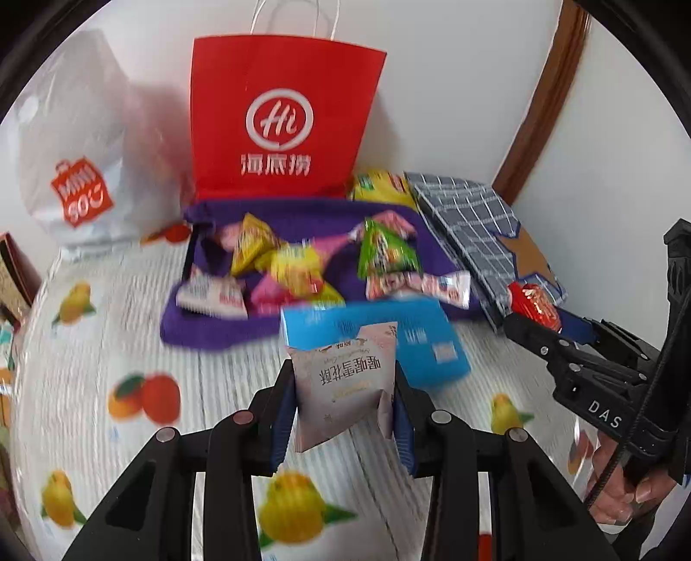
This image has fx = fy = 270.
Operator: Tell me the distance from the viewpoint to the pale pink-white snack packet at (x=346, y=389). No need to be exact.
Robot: Depth: 98 mm.
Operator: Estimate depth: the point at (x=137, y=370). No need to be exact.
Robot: The depth is 195 mm.
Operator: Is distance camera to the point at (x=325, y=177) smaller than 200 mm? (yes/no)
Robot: no
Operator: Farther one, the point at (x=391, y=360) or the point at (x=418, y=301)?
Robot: I'd go with the point at (x=418, y=301).
